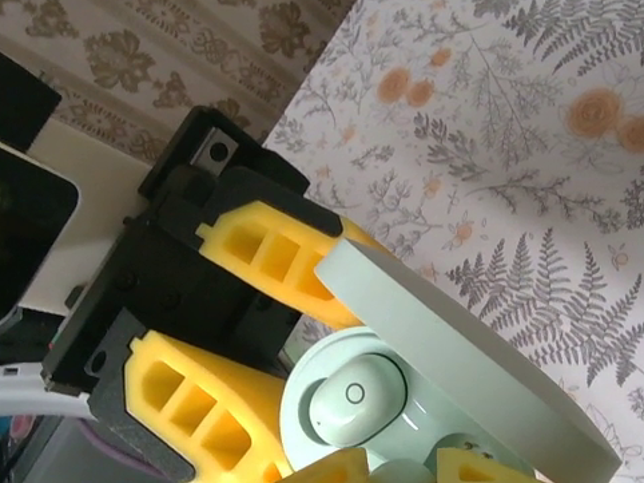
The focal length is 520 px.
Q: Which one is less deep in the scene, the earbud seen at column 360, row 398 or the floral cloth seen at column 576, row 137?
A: earbud
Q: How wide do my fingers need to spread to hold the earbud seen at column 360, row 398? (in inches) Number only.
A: 0.6
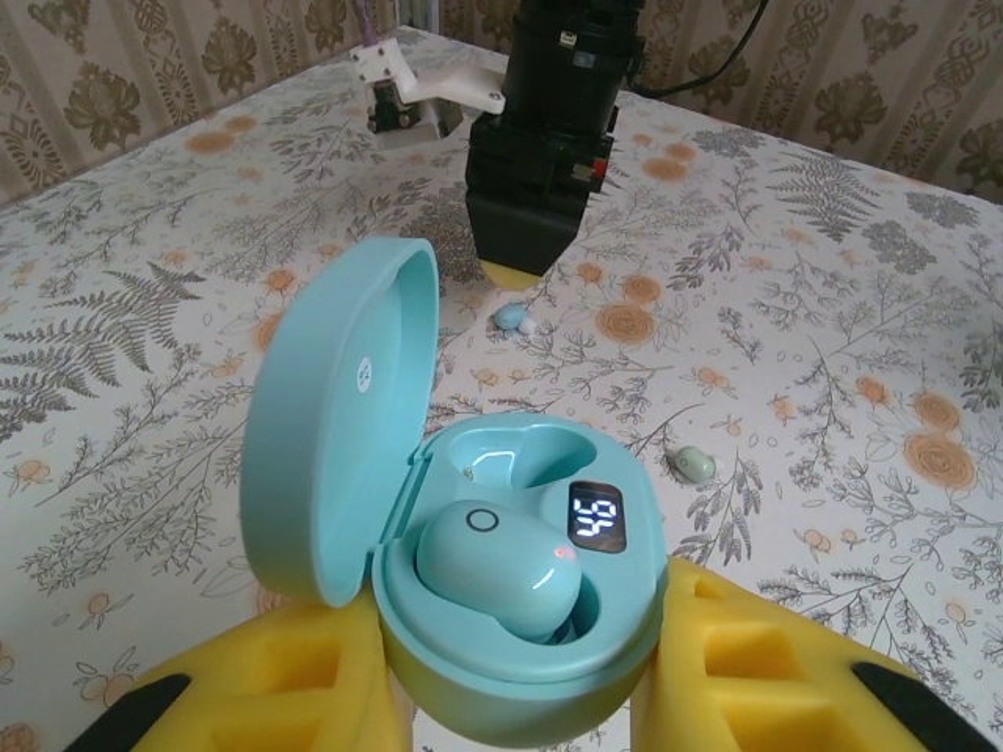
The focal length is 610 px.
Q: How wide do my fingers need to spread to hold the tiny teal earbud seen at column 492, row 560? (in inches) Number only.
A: 0.5
